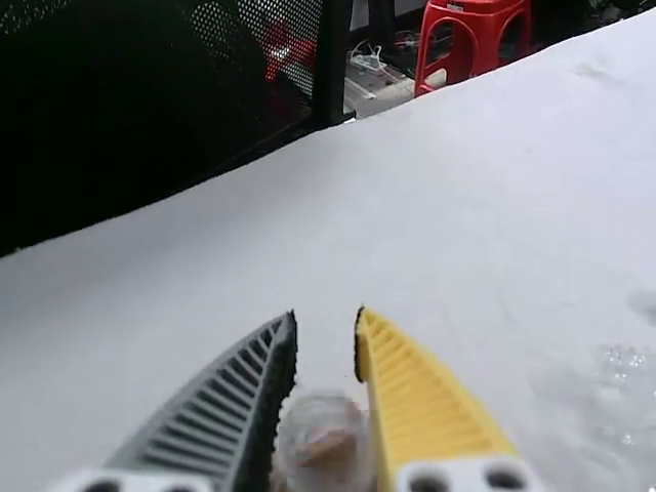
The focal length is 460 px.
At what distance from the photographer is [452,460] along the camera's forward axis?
0.08 m

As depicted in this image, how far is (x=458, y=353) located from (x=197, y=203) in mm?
233

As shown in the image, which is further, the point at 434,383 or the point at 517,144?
the point at 517,144

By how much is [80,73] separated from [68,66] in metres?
0.01

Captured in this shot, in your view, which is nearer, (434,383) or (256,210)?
(434,383)

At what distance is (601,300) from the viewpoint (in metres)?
0.26

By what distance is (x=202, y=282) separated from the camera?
309 millimetres

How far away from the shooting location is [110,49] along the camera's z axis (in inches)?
14.96

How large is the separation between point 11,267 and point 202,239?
0.14 m

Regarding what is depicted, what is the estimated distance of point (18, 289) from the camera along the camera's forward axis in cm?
32.4

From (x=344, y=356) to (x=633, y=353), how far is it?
0.15m

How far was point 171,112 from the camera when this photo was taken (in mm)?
448

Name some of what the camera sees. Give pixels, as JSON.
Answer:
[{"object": "clear bottle", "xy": [319, 444]}]

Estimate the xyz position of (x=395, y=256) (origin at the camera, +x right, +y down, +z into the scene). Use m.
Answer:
(0.043, 0.006, 0.305)

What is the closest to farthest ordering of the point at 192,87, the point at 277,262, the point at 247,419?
the point at 247,419 → the point at 277,262 → the point at 192,87

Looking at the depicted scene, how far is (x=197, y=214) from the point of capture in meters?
0.36

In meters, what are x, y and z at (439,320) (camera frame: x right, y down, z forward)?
(0.063, 0.041, 0.264)

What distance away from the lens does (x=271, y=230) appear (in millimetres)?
340
